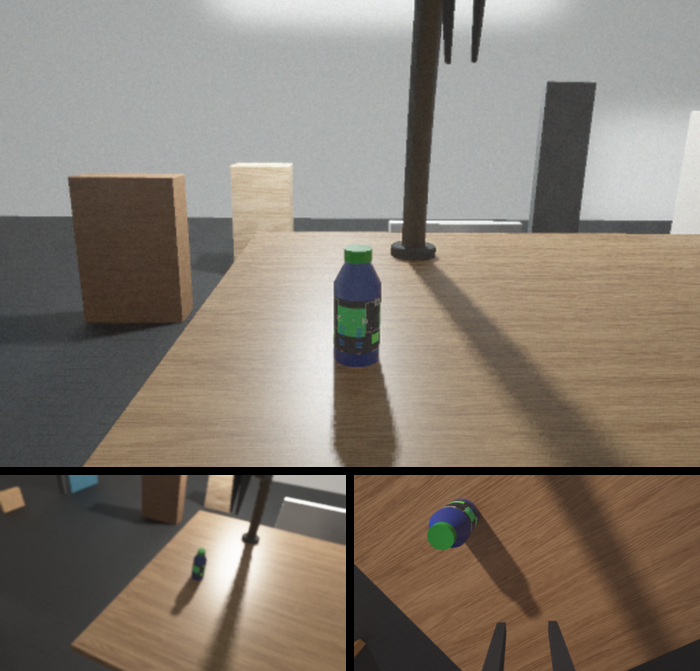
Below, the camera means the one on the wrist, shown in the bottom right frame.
Moving straight along its axis, the tool tip reaches the level of the bottle after 7.6 in.
To line up with the bottle, the gripper must shift left.
